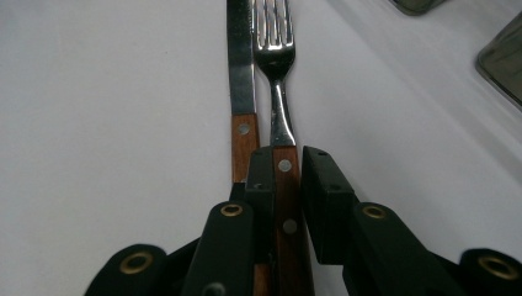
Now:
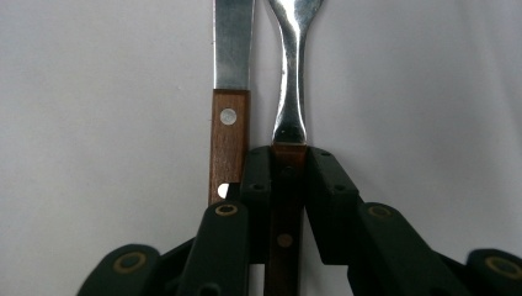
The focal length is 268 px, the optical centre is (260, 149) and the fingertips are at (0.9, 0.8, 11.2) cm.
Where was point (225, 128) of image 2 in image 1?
[242, 137]
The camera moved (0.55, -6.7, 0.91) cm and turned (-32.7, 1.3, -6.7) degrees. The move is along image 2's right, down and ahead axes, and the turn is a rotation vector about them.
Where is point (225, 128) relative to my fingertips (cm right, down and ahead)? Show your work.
Same point in image 1: (242, 137)
Lens distortion: small
With the camera's turn undone = (242, 137) rotated by (32.7, -1.3, 6.7) degrees = (243, -44)
Disparity in y = -44 - 128 = -172 px
Pixels from centre = -44 - 149 = -193 px
Depth = (focal length * move down - pixels from centre * move ahead) / disparity = (268 * (-6.7) - (-193) * 0.91) / (-172) = (-1795.6 - (-175.63)) / (-172) = -1619.97 / (-172) = 9.4 cm
Right of the camera = (x - centre x) * depth / focal length = (225 - 260) * 9.4 / 268 = -1.2 cm
Down from the camera = (y - centre y) * depth / focal length = (128 - 149) * 9.4 / 268 = -0.7 cm
Offset = (right, down, depth) - fingertips = (-1.2, -0.7, 9.4) - (0.9, 0.8, 11.2) = (-2.1, -1.5, -1.8) cm
Is that point where the fingertips would close? no
